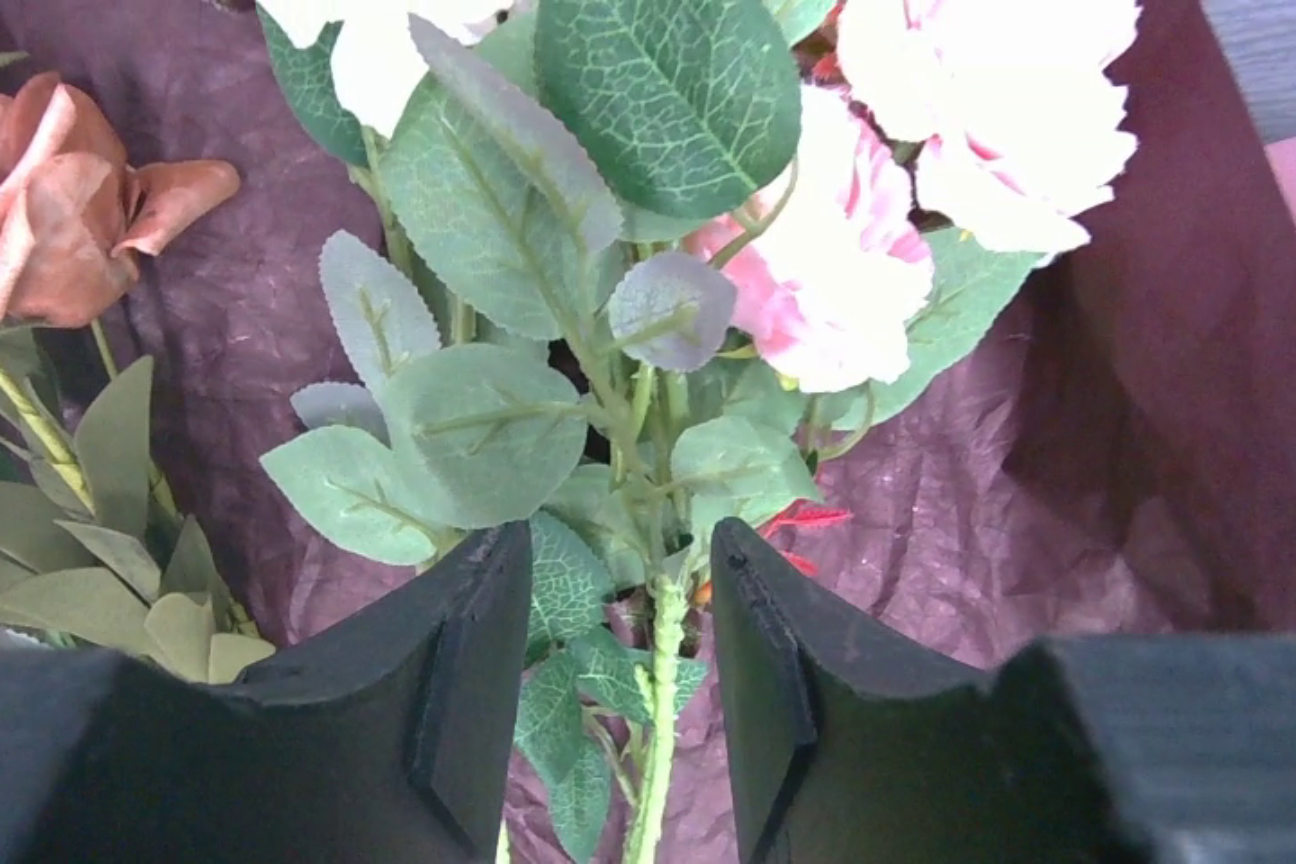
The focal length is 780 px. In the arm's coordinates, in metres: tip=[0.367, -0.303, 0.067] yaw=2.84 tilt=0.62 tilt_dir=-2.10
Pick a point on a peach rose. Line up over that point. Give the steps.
Peach rose: at (27, 207)
Going straight down, the gripper lands at: (605, 500)
Gap right in the picture: about -0.095 m
Gap up in the picture: about 0.059 m
Picture right, in the arm's axes = (cos(yaw), sin(yaw)) = (cos(2.84), sin(2.84)) = (-0.955, 0.297)
Picture up, in the arm's axes = (-sin(yaw), cos(yaw)) = (-0.297, -0.955)
Move = gap right * picture right + gap up * picture up = -0.095 * (-0.955, 0.297) + 0.059 * (-0.297, -0.955) = (0.073, -0.085) m
Target = tip + move = (0.367, -0.303) + (0.073, -0.085) = (0.440, -0.388) m
Distance to move = sqrt(0.073^2 + (-0.085)^2) = 0.112 m
Lined up before moving (within 0.02 m)? 0.112 >= 0.02, so no
